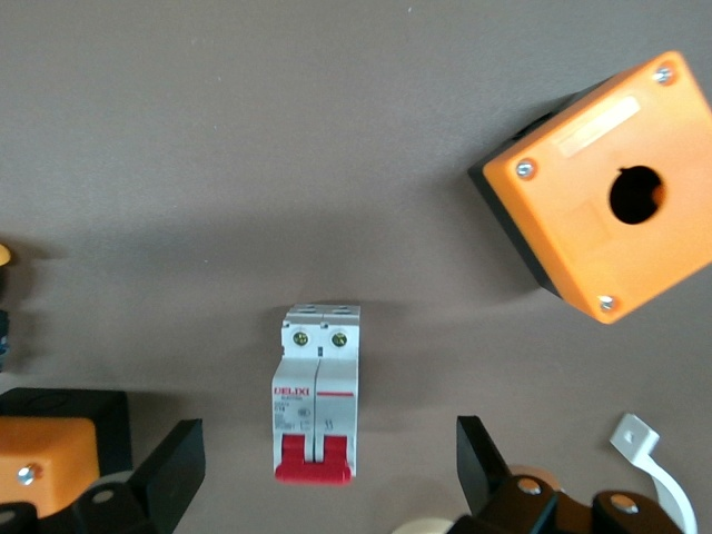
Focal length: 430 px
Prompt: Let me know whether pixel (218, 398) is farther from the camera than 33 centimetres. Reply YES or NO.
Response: NO

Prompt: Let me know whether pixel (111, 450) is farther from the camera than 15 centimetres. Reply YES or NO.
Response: YES

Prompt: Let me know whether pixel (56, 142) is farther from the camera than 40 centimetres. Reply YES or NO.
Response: NO

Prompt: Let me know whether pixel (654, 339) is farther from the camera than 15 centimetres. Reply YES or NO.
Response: YES

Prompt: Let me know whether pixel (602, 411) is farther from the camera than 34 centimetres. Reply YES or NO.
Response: NO

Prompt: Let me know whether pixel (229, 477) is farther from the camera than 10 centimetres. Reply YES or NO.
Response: YES

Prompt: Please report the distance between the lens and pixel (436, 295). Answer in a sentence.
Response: Relative to the camera, pixel (436, 295) sits at a depth of 23.5 centimetres.

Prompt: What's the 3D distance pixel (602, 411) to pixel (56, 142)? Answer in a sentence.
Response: The estimated distance from pixel (56, 142) to pixel (602, 411) is 33.5 centimetres.

